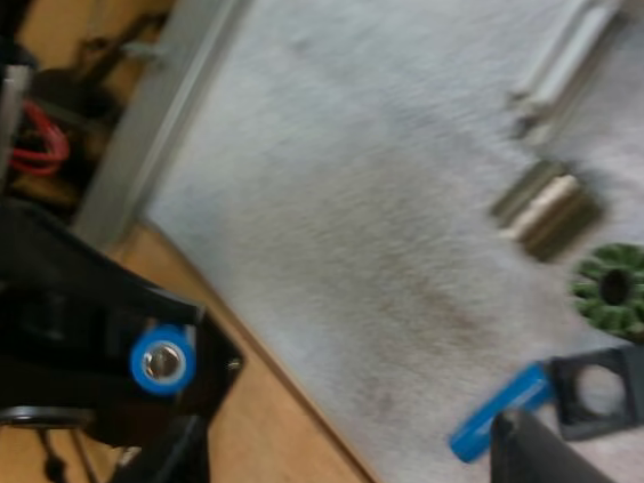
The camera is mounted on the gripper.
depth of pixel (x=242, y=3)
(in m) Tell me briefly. Along the camera's viewing axis, pixel (x=242, y=3) is 0.604 metres out.
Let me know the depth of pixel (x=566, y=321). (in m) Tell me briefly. The camera is separated from pixel (x=566, y=321) by 0.351 metres.
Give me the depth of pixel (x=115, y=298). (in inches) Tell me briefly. In this image, the depth of pixel (x=115, y=298) is roughly 8.6 inches.
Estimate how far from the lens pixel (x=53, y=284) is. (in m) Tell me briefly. Pixel (x=53, y=284) has a depth from the camera of 0.213 metres.
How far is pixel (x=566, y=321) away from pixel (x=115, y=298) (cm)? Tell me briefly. Going straight from pixel (x=566, y=321) to pixel (x=115, y=298) covers 23.1 centimetres.
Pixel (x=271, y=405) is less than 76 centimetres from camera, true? yes
